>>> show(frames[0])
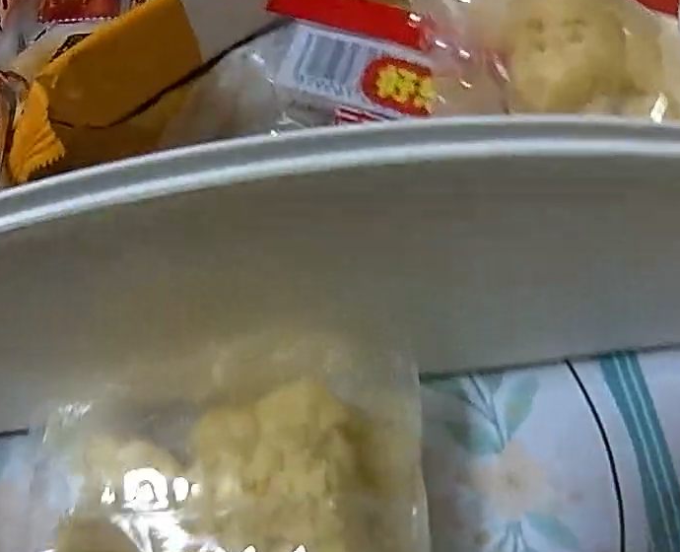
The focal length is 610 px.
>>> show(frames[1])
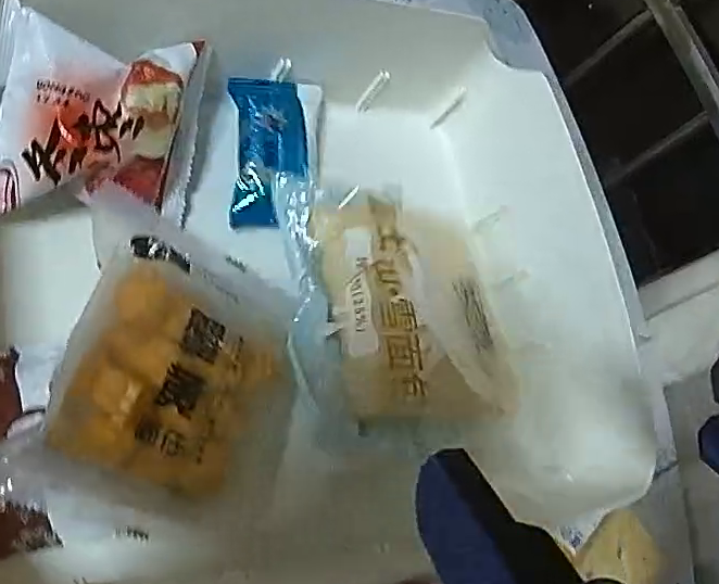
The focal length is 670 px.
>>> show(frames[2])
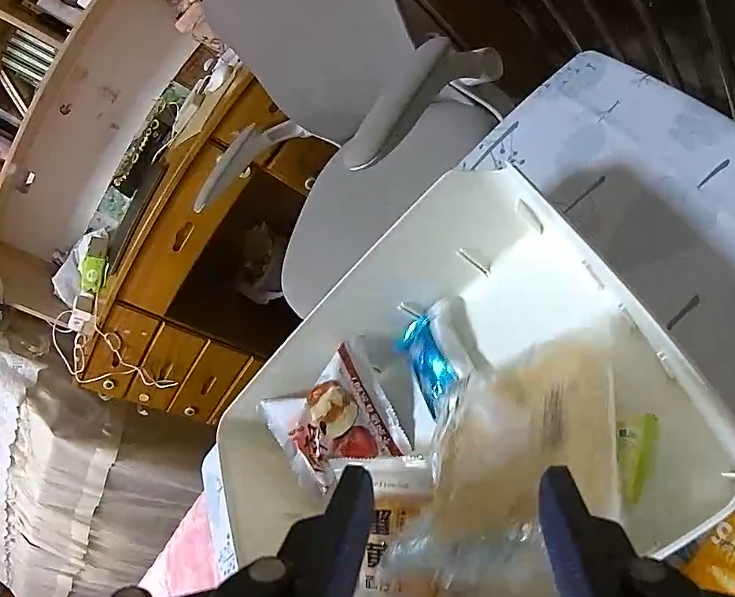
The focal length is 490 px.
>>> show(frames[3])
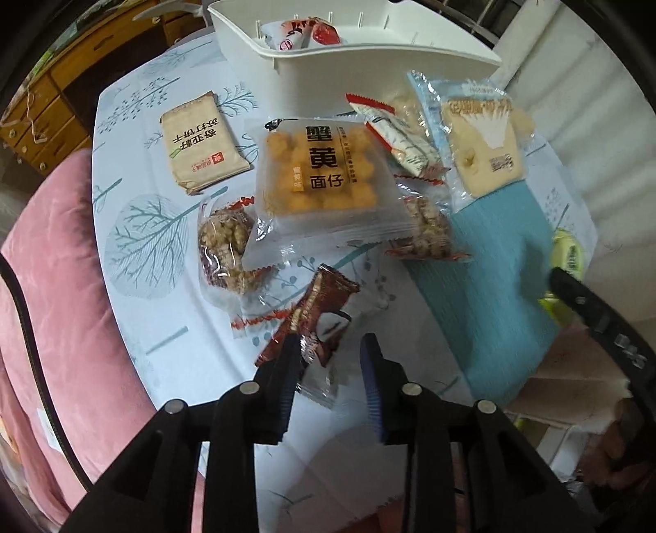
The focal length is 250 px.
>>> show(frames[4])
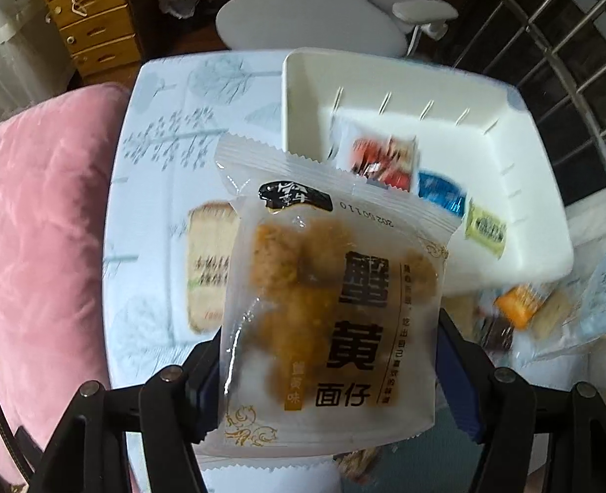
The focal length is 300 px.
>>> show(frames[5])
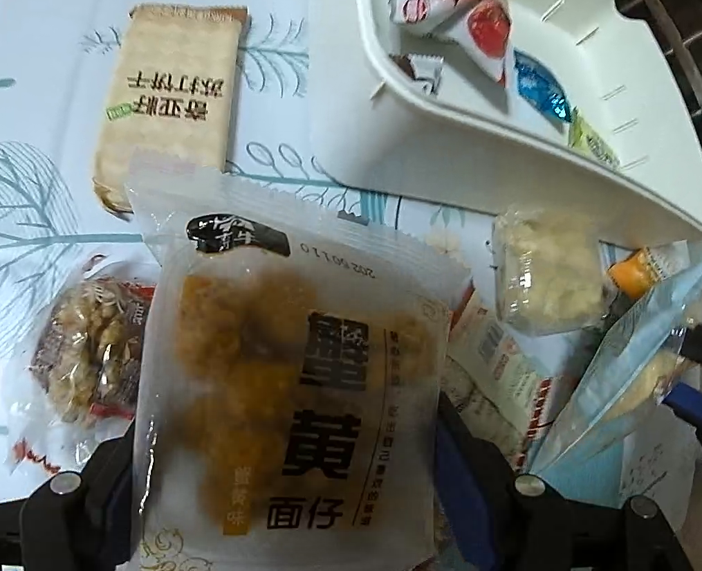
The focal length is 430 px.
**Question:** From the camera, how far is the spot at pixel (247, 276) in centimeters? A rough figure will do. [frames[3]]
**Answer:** 14

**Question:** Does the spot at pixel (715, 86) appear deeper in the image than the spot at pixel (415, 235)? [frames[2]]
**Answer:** yes

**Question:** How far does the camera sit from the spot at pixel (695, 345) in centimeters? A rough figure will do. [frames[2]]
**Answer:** 22

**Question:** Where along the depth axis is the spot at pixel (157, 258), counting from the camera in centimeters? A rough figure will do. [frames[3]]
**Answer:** 16

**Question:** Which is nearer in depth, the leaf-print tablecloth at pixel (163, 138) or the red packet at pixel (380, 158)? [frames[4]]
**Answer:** red packet

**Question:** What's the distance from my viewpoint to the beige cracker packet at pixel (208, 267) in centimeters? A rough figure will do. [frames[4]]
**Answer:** 27

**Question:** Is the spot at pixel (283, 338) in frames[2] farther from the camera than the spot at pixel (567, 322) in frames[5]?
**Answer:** yes

